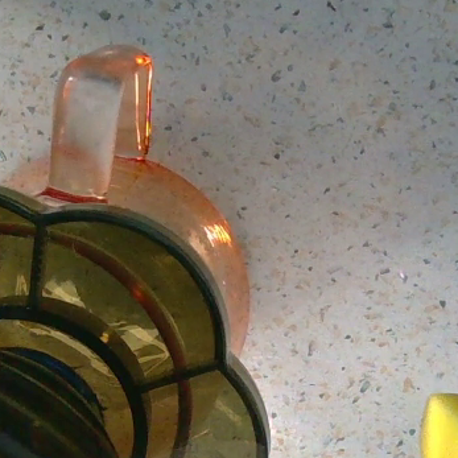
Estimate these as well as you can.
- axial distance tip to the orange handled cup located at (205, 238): 0.089 meters
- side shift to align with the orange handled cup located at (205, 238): 0.011 meters to the left
